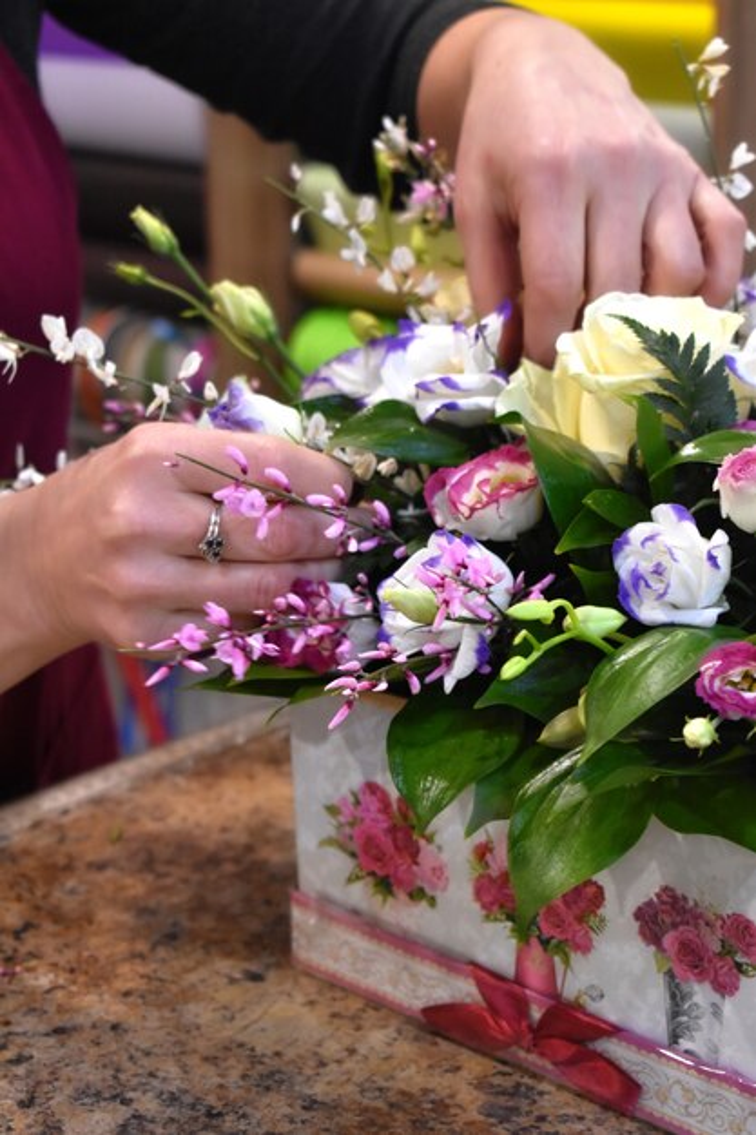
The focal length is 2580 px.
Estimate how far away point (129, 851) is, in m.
1.139
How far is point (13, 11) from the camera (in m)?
1.245
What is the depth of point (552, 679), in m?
0.909
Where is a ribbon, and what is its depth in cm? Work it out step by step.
Pixel: (537, 1037)
Opposite edges: (430, 1005), (639, 1085)
Span in the image = √((639 - 430)² + (1085 - 1005)²) = 224 px
Physical span ≈ 8.3 cm
Depth = focal length · physical span / span in the image = 2580 · 8.3 / 224 = 95.6 cm
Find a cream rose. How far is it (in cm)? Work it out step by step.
Pixel: (624, 350)
Opposite edges: (557, 361), (740, 316)
Span in the image = √((740 - 557)² + (361 - 316)²) = 188 px
Physical span ≈ 6.9 cm
Depth = focal length · physical span / span in the image = 2580 · 6.9 / 188 = 94.7 cm
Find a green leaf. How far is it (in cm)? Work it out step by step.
Pixel: (577, 824)
Opposite edges: (515, 892), (639, 755)
Span in the image = √((639 - 515)² + (892 - 755)²) = 185 px
Physical span ≈ 6.4 cm
Depth = focal length · physical span / span in the image = 2580 · 6.4 / 185 = 89.3 cm
